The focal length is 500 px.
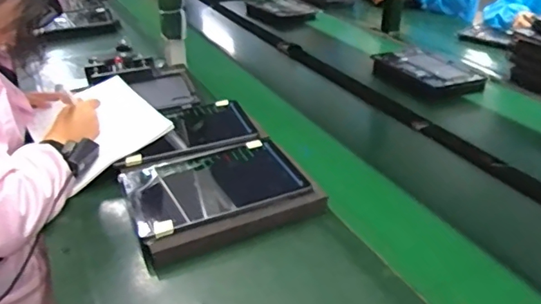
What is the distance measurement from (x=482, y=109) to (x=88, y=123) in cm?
85.8

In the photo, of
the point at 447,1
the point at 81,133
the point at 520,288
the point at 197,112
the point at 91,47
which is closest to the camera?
the point at 520,288

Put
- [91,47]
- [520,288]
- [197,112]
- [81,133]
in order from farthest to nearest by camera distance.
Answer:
[91,47], [197,112], [81,133], [520,288]

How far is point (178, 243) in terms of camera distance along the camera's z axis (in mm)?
663

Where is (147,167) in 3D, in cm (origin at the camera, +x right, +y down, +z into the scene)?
(-19.6, 2.5, 79.4)

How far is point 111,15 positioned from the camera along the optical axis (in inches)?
64.82

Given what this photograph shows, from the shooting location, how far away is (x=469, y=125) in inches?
45.87

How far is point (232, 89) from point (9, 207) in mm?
596

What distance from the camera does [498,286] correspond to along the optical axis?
677 millimetres

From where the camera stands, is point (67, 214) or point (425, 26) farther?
point (425, 26)

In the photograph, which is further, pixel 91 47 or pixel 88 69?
pixel 91 47

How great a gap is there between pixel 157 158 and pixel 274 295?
1.069ft

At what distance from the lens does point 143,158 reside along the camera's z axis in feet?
2.711

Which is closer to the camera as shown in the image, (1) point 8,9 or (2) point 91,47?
(1) point 8,9

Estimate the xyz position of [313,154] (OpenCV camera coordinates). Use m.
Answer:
(0.080, 0.004, 0.916)

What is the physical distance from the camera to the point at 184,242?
26.16 inches

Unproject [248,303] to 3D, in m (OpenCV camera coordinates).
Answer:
(-0.026, 0.181, 0.599)

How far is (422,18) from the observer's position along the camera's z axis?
1861 mm

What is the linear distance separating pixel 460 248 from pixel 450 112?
551mm

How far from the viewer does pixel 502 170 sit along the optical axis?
85.5cm

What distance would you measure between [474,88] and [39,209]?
0.947 meters

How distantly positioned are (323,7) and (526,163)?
1048mm

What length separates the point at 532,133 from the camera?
3.479 feet
